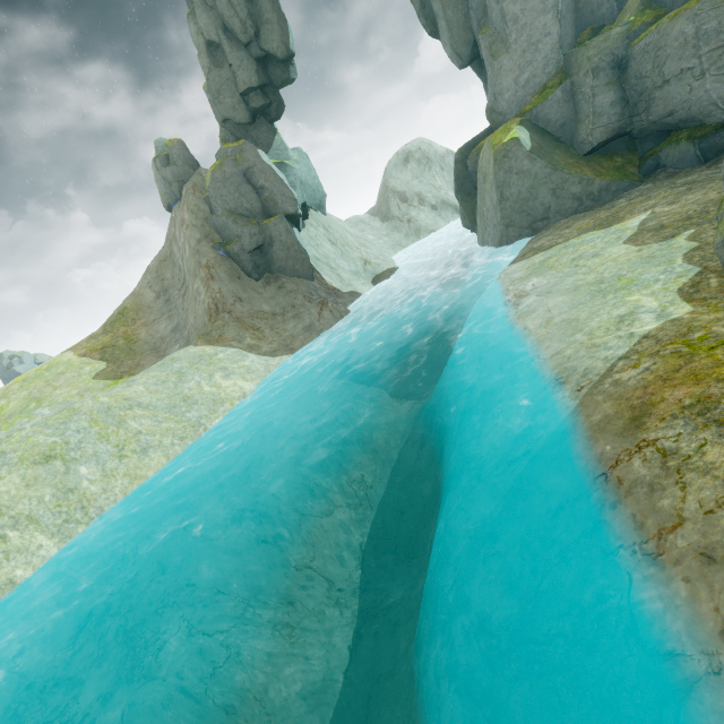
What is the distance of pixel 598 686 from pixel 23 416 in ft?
93.3

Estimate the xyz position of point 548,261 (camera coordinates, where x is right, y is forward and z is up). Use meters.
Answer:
(7.16, 13.93, 3.85)

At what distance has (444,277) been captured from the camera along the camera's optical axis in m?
45.6

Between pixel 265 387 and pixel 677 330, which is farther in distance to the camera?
pixel 265 387

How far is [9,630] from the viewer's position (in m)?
10.6

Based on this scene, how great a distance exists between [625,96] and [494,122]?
644 centimetres

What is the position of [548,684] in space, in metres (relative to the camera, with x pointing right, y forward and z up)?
(2.28, 4.44, -3.96)

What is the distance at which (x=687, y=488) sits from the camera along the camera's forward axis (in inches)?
159

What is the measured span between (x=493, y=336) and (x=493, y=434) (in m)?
4.42

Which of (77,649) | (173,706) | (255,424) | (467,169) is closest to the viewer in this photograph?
(173,706)

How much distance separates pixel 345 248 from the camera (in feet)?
112

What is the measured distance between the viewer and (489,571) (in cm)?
614

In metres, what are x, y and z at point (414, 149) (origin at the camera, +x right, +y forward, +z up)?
(8.26, 56.88, 33.33)

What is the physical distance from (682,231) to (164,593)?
18.8 metres

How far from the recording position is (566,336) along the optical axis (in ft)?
28.0

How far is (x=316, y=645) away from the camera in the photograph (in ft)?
35.2

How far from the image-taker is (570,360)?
25.2 ft

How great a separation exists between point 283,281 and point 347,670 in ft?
75.9

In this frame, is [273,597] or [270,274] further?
[270,274]

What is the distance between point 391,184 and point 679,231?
50.8 meters

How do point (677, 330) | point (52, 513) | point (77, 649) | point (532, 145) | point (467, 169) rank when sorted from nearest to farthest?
point (677, 330)
point (77, 649)
point (52, 513)
point (532, 145)
point (467, 169)

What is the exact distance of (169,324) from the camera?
28562mm

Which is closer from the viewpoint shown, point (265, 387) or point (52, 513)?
point (52, 513)
